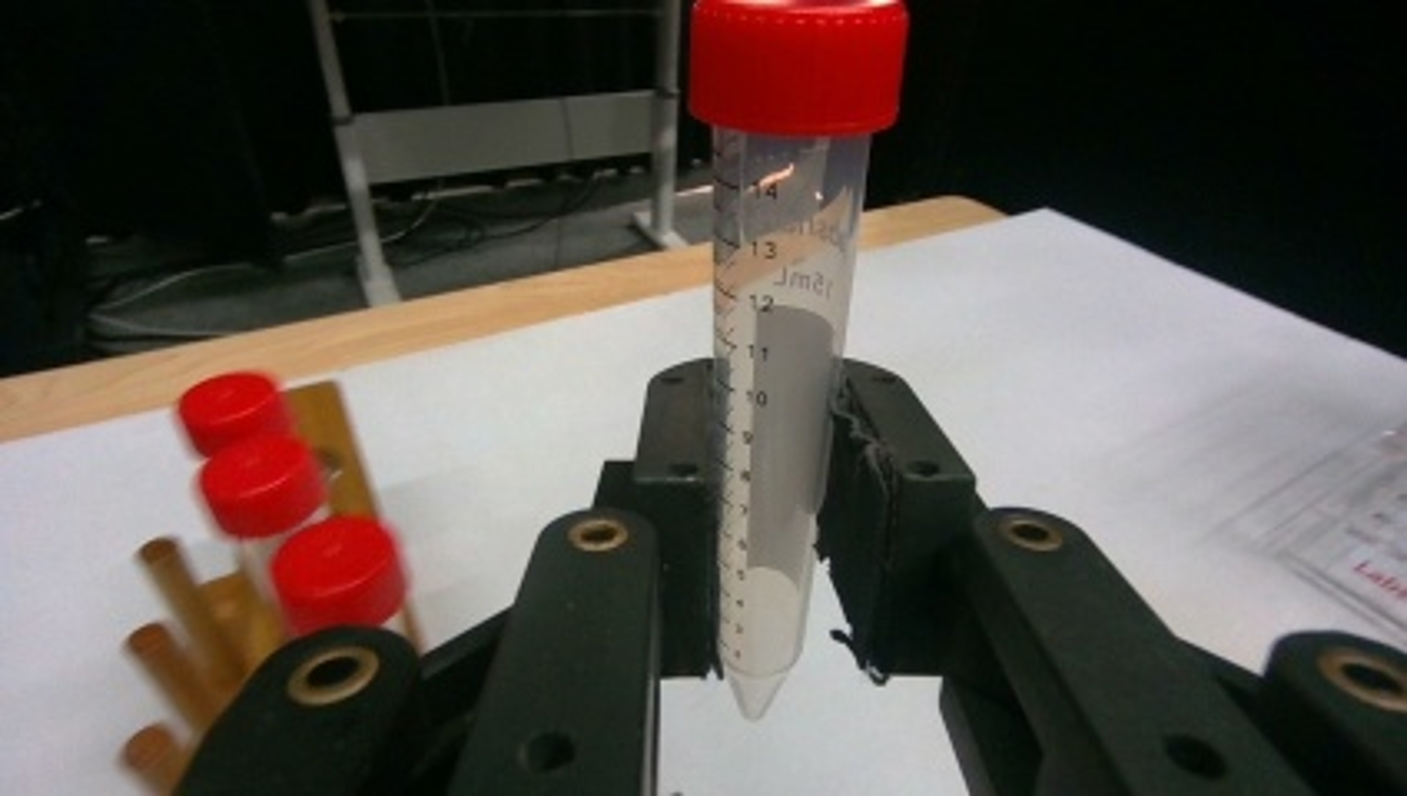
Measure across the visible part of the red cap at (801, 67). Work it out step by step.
Physical size ≈ 2.0 cm
Edge pixels: (691, 67), (900, 67)
Size in pixels = 900 − 691 = 209 px
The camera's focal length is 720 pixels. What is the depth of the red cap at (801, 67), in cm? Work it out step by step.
Distance = focal length × physical size / size in pixels = 720 × 2.0 / 209 = 6.9 cm
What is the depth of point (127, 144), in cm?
146.1
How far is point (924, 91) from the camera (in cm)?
140.2
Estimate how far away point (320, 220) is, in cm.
198.6
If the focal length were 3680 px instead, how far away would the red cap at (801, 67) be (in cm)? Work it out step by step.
Distance = focal length × physical size / size in pixels = 3680 × 2.0 / 209 = 35.2 cm
